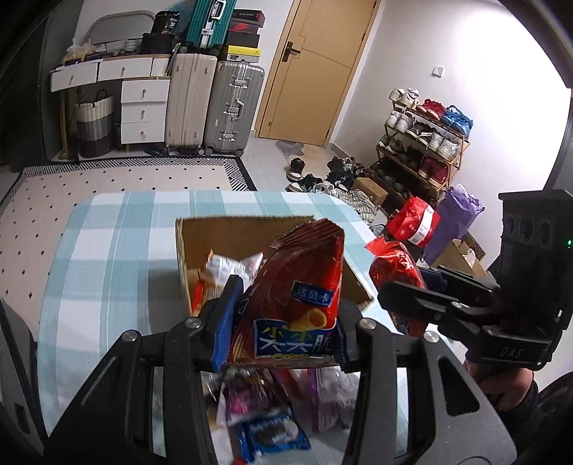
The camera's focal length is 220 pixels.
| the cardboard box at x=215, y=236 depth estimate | 33.0 cm |
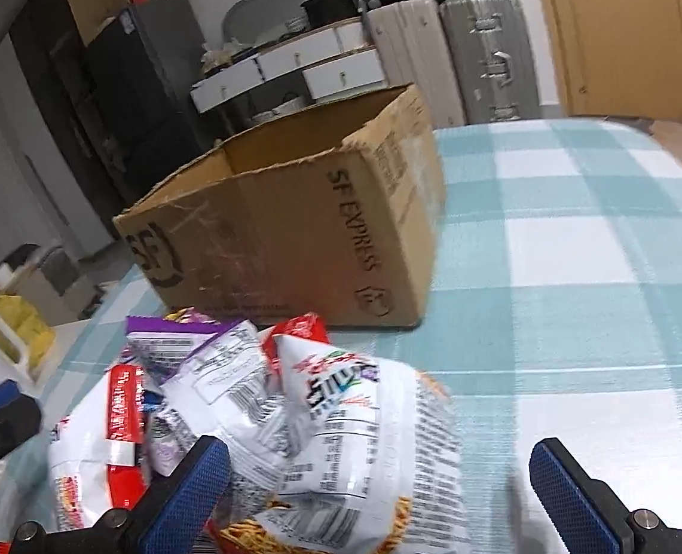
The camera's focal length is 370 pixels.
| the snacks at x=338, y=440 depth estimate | 10.4 cm |
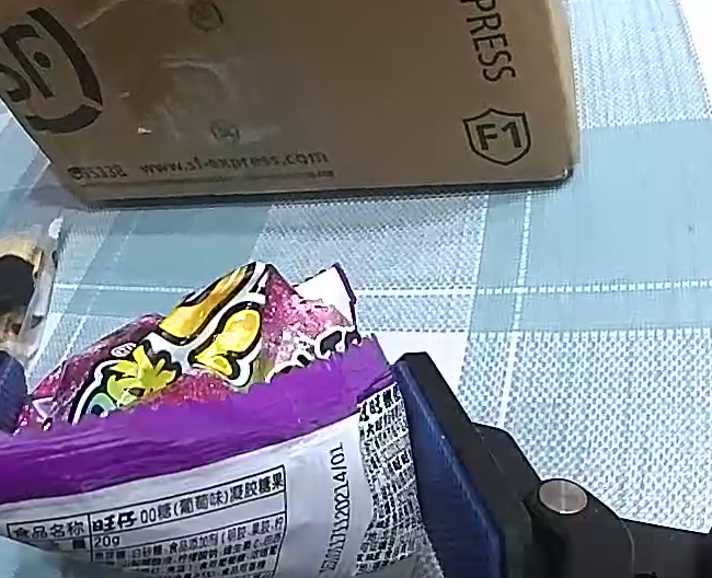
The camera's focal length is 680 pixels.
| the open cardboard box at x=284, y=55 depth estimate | 18.8 cm |
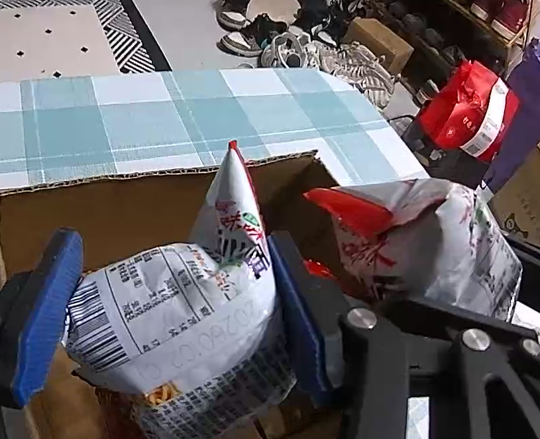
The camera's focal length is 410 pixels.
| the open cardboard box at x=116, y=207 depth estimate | 23.4 cm |
